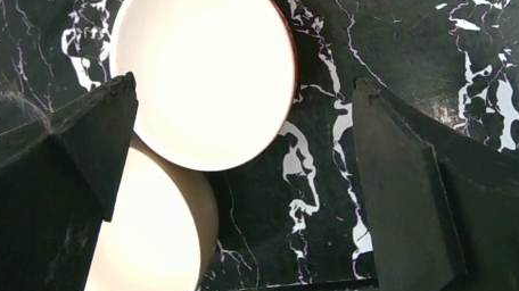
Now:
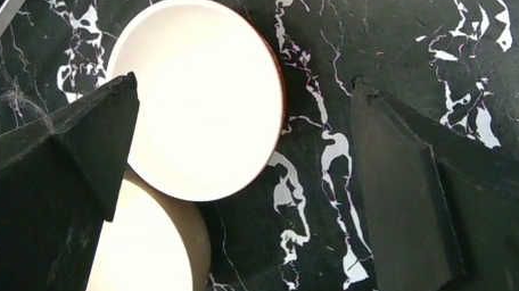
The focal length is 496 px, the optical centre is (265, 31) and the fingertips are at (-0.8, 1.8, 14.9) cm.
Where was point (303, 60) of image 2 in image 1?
[316, 27]
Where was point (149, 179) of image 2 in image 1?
[157, 148]
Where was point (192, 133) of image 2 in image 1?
[201, 101]
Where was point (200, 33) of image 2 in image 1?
out of view
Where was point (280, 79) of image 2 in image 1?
[292, 48]
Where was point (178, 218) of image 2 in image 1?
[185, 187]
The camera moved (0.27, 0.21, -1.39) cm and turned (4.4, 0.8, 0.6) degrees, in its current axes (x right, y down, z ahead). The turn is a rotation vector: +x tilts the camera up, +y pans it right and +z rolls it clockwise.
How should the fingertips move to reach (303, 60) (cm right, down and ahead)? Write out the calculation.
In image 1: (316, 27)
Lens distortion: small
Corrected for the turn = (316, 27) rotated by (-4.4, -0.8, -0.6) degrees = (309, 65)
Parallax in x = 309 - 303 = 6 px, too small to triangulate
Depth by eye ≈ 31.5 cm
Right of the camera = (x - centre x) · depth / focal length = (303 - 265) · 31.5 / 496 = 2.4 cm
Down from the camera = (y - centre y) · depth / focal length = (60 - 31) · 31.5 / 496 = 1.8 cm
From the fingertips = (right, down, depth) - fingertips = (2.4, 1.8, 31.5) - (-0.8, 1.8, 14.9) = (3.2, 0.0, 16.6) cm
Is that point where the fingertips would close? no
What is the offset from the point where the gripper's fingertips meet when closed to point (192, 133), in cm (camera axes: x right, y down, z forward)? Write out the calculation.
In image 1: (201, 101)
Lens distortion: small
Corrected for the turn = (201, 101) rotated by (-4.4, -0.8, -0.6) degrees = (194, 141)
Parallax in y = 141 - 133 = 8 px, too small to triangulate
Depth by eye ≈ 31.2 cm
Right of the camera = (x - centre x) · depth / focal length = (192 - 265) · 31.2 / 496 = -4.6 cm
Down from the camera = (y - centre y) · depth / focal length = (133 - 31) · 31.2 / 496 = 6.4 cm
From the fingertips = (right, down, depth) - fingertips = (-4.6, 6.4, 31.2) - (-0.8, 1.8, 14.9) = (-3.8, 4.6, 16.3) cm
Is that point where the fingertips would close? no
